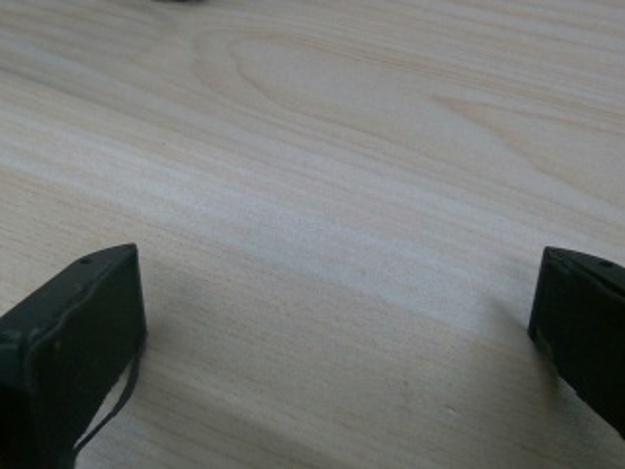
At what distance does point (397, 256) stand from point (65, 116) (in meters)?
0.108

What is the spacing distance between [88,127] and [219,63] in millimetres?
47

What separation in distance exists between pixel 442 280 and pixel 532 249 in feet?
0.086

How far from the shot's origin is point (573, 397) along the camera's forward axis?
3.72 inches

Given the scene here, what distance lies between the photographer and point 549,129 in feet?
0.427

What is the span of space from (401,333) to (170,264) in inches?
2.32

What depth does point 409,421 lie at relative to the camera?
0.299 feet

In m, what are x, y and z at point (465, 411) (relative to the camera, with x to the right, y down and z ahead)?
(0.033, 0.038, 0.093)

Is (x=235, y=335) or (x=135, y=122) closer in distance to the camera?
(x=235, y=335)

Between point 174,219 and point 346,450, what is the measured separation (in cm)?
7.0

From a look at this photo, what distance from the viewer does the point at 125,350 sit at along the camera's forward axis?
7.7 cm

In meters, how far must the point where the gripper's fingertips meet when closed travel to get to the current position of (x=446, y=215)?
0.033

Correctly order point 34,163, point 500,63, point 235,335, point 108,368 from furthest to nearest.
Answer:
point 500,63
point 34,163
point 235,335
point 108,368

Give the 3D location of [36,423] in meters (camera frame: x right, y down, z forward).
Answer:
(-0.037, 0.025, 0.055)

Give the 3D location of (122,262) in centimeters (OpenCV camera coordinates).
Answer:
(-3.4, 0.5, 7.5)

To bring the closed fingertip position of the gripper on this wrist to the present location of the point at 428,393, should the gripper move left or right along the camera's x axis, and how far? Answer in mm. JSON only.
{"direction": "right", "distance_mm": 21}

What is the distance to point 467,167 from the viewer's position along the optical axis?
12.3 centimetres

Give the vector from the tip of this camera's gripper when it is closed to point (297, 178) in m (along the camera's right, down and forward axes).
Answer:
(-0.009, -0.022, 0.007)

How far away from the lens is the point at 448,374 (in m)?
0.096

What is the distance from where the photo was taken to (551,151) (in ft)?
0.414

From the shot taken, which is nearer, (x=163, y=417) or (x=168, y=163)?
(x=163, y=417)

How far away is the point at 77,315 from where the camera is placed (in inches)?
2.45

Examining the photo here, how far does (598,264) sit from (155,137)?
0.114 metres

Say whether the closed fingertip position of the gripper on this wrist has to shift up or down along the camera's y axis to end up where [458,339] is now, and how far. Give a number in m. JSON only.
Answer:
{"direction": "down", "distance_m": 0.018}

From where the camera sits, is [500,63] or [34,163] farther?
[500,63]

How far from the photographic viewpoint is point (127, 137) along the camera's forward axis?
12.5cm

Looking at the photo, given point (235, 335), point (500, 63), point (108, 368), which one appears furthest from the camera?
point (500, 63)
